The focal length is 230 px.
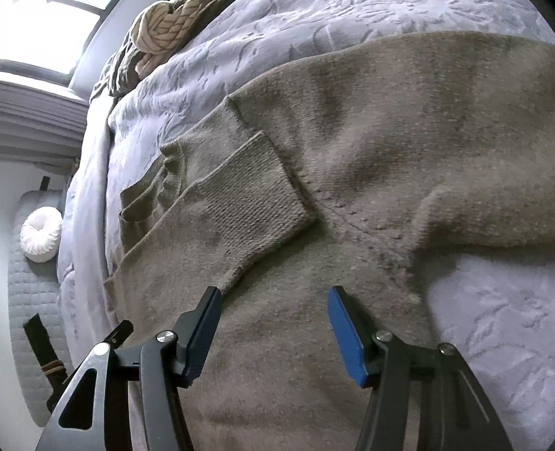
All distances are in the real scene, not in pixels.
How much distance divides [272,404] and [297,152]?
0.175 meters

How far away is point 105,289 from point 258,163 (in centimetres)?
41.6

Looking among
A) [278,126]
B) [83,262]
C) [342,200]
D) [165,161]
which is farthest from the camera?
[83,262]

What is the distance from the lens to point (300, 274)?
5.29 inches

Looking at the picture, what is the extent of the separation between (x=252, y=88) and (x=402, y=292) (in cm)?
17.7

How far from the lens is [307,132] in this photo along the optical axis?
140 millimetres

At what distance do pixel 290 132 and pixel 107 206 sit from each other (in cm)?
47.2

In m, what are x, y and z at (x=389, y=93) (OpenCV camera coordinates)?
(0.063, -0.075, 0.105)

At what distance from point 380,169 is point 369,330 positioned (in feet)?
0.255

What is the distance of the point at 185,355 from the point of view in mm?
68

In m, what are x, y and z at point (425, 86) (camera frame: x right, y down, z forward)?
(0.083, -0.079, 0.093)

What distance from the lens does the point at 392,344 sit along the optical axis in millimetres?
67

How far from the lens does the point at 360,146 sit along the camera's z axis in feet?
0.381

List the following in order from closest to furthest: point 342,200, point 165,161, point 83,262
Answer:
point 342,200
point 165,161
point 83,262

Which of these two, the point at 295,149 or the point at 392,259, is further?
the point at 295,149

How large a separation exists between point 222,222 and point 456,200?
0.506ft

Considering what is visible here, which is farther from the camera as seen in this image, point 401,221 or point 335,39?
point 335,39

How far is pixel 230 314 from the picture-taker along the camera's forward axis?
6.37 inches

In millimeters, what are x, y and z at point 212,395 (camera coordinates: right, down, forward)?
(-58, 149, 158)

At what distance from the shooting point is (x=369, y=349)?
0.223 ft

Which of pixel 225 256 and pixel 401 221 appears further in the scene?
pixel 225 256

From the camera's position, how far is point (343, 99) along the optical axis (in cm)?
12.3

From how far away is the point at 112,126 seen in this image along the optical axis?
0.505m
